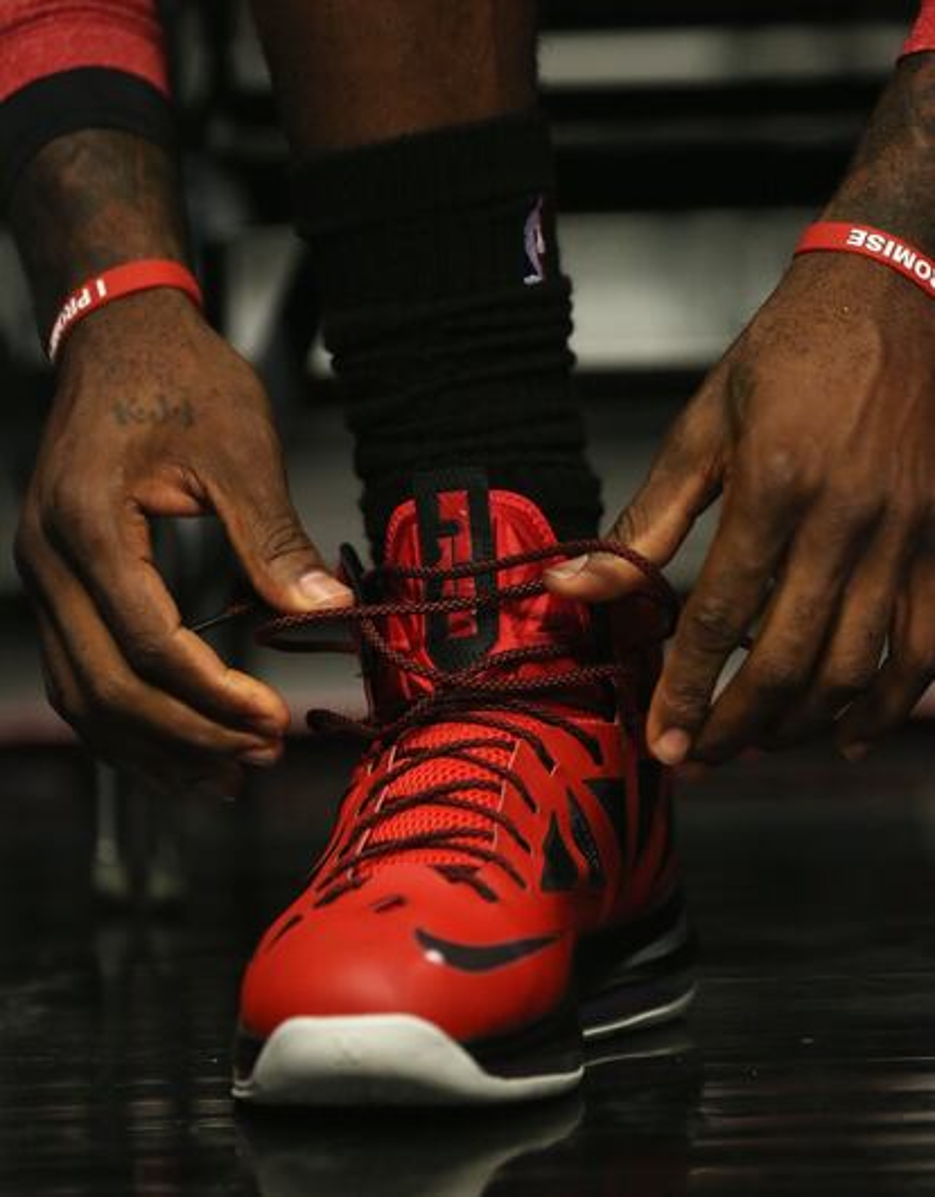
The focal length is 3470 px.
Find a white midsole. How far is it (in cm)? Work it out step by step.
Position in the image: (400, 1062)
Edge pixels: (238, 1080), (685, 1008)
Size in pixels = sqrt((685 - 238)^2 + (1080 - 1008)^2) = 453 px
Actual size: about 15.6 cm
Depth = focal length * actual size / size in pixels = 3470 * 15.6 / 453 = 119.5 cm
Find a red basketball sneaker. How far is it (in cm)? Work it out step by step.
Position in the image: (479, 834)
Edge pixels: (425, 1101), (538, 513)
Size in pixels = sqrt((538 - 425)^2 + (1101 - 513)^2) = 599 px
Actual size: about 23.0 cm
Depth = focal length * actual size / size in pixels = 3470 * 23.0 / 599 = 133.2 cm
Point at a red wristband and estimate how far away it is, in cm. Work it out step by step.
Position in the image: (120, 290)
Edge pixels: (53, 326), (184, 267)
Size in pixels = sqrt((184 - 53)^2 + (326 - 267)^2) = 144 px
Actual size: about 5.7 cm
Depth = focal length * actual size / size in pixels = 3470 * 5.7 / 144 = 137.4 cm
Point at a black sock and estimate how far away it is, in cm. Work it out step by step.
Position in the image: (450, 312)
Edge pixels: (405, 141), (558, 534)
Size in pixels = sqrt((558 - 405)^2 + (534 - 141)^2) = 422 px
Actual size: about 17.0 cm
Depth = focal length * actual size / size in pixels = 3470 * 17.0 / 422 = 139.8 cm
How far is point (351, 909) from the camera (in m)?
1.258
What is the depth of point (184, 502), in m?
1.337
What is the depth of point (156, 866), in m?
1.825
